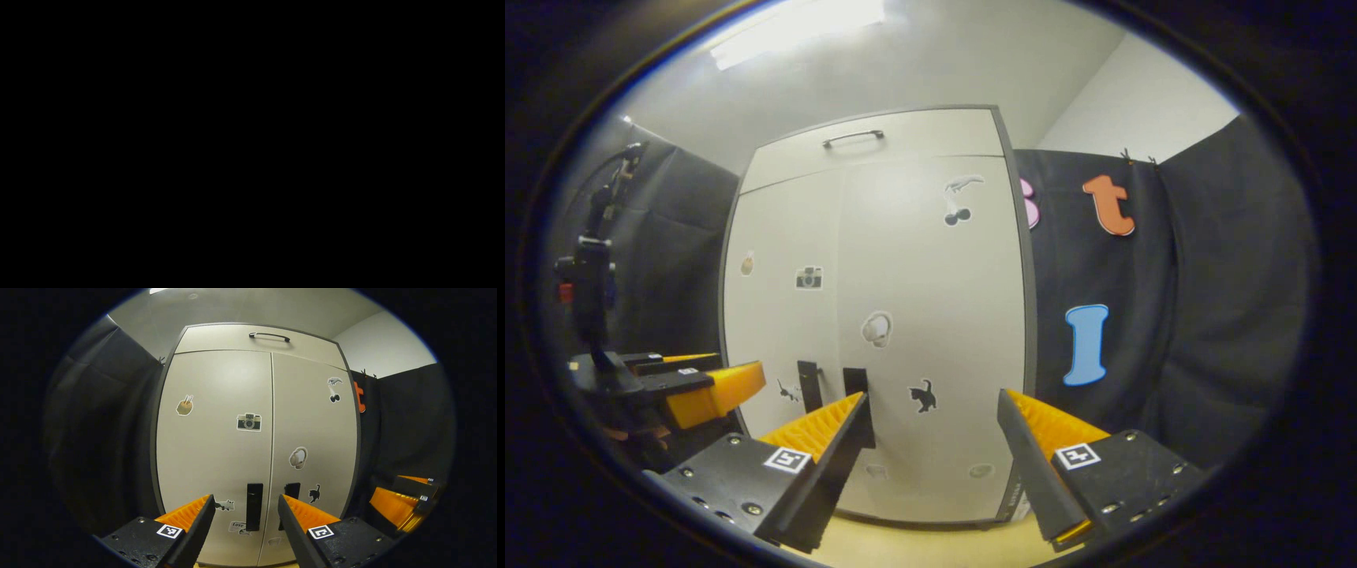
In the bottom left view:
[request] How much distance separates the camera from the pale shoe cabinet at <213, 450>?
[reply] 10.5 inches
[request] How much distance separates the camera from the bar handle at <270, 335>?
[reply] 11.9 inches
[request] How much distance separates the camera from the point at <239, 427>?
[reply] 10.8 inches
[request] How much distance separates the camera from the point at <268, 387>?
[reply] 11.3 inches
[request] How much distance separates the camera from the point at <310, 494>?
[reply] 10.6 inches
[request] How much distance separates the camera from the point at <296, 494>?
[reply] 9.2 inches
